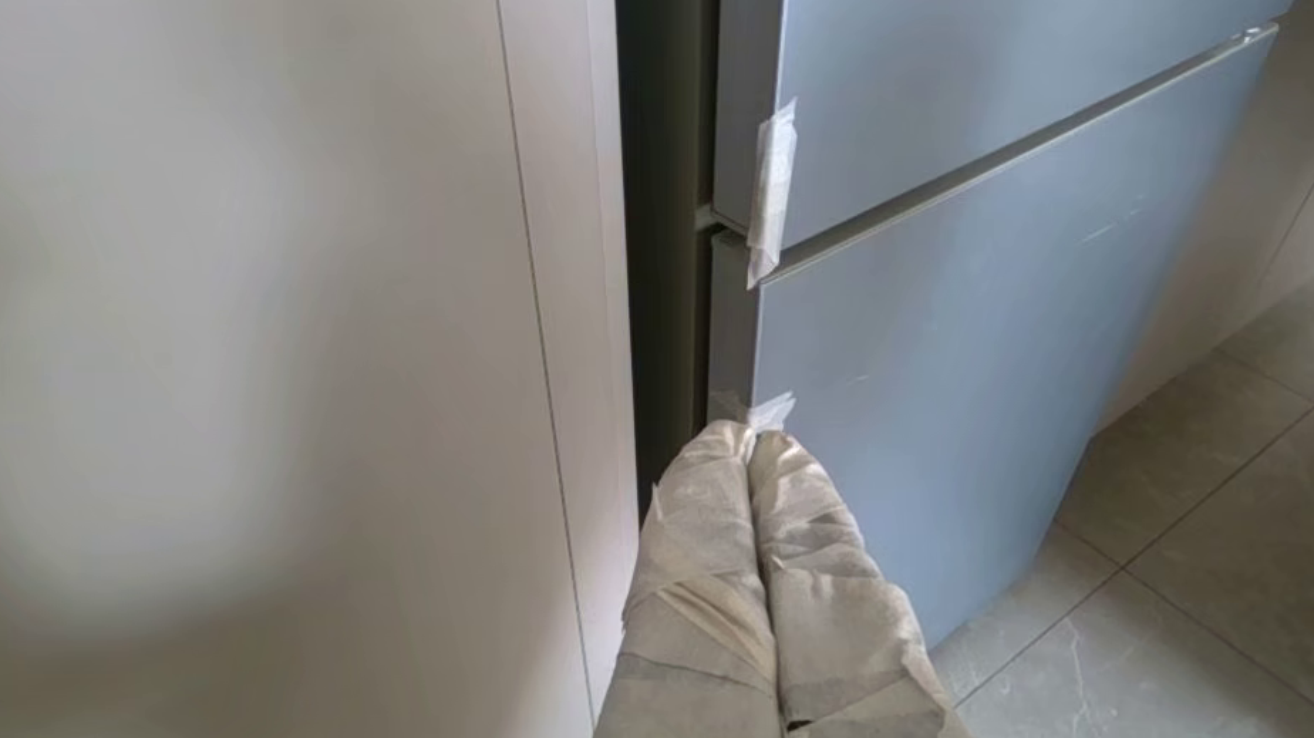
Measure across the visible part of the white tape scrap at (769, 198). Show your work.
Real span ≈ 9.5 cm
Edge pixels: (762, 276), (779, 109)
Span in the image = √((779 - 762)² + (276 - 109)²) = 168 px
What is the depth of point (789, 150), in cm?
48.8
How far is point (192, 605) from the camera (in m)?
0.53
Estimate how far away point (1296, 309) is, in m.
1.71
